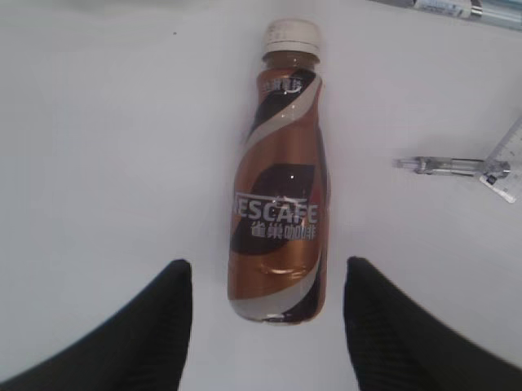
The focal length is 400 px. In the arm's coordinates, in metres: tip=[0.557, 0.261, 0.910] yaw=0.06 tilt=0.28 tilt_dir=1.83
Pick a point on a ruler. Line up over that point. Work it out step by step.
Ruler: at (508, 151)
Going straight down, the gripper lands at: (276, 227)
Offset right in the picture: about 0.141 m
Offset up in the picture: about 0.041 m
Picture right, in the arm's axes = (cos(yaw), sin(yaw)) = (cos(0.06), sin(0.06)) = (0.998, 0.060)
Picture up, in the arm's axes = (-sin(yaw), cos(yaw)) = (-0.060, 0.998)
Move = offset right * picture right + offset up * picture up = 0.141 * (0.998, 0.060) + 0.041 * (-0.060, 0.998) = (0.138, 0.049) m
Goal = tip + move = (0.557, 0.261) + (0.138, 0.049) = (0.695, 0.310) m
Distance to move = sqrt(0.138^2 + 0.049^2) = 0.146 m
Already lined up (within 0.02 m)? 0.146 >= 0.02, so no
